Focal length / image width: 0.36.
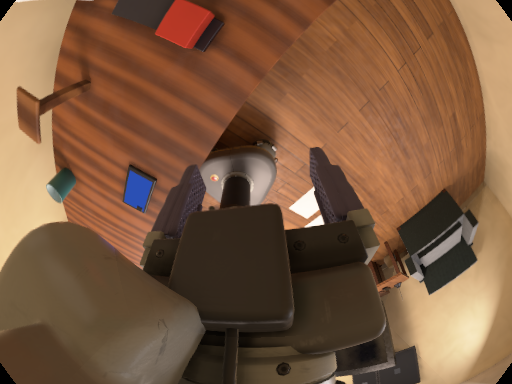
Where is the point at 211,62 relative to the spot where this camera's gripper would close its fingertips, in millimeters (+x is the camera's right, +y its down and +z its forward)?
(-60, -159, 50)

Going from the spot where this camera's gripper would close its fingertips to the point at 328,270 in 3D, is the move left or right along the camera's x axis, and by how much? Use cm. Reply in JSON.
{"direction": "right", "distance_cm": 2.7}

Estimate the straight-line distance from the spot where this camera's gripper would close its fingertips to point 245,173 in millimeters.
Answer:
899

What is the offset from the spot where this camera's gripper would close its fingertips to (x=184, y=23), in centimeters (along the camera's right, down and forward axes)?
(-8.1, -17.4, -1.8)

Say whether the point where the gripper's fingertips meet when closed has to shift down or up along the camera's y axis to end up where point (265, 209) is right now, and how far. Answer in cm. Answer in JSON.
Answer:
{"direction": "down", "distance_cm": 2.5}

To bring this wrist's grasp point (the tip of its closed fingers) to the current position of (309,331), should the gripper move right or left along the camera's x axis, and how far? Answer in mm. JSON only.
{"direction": "right", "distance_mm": 17}

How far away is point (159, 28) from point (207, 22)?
0.059 meters

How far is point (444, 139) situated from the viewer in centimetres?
106.5

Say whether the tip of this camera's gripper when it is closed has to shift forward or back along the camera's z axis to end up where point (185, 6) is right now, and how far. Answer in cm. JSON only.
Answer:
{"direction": "back", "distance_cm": 3.4}

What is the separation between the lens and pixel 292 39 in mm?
186

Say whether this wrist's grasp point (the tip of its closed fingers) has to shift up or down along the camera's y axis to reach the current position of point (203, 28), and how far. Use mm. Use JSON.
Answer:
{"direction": "up", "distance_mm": 180}

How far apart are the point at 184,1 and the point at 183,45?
60 millimetres

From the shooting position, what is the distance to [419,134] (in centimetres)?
107.9

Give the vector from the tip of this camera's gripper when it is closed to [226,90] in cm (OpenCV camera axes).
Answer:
(-4.1, -12.6, 7.9)

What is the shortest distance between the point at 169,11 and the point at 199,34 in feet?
0.170

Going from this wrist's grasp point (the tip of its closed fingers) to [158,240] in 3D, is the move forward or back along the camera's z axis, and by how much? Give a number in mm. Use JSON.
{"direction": "back", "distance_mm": 78}

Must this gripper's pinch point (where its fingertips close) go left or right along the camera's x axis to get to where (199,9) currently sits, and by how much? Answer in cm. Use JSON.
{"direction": "left", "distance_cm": 6.2}

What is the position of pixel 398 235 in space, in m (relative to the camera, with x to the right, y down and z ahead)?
(2.038, 0.622, 2.053)

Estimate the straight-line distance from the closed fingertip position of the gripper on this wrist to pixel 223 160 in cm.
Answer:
87.1

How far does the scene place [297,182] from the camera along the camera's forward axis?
1.430 meters
